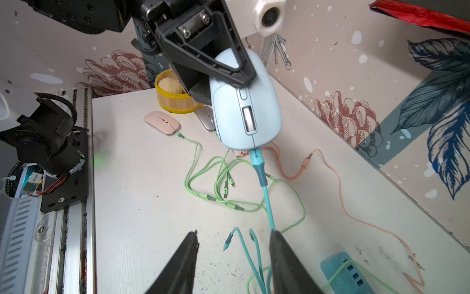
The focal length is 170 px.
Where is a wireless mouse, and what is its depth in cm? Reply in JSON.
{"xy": [245, 108], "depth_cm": 13.5}
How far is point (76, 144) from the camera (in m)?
0.415
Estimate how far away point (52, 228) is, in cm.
30.7
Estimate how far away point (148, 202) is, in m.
0.358
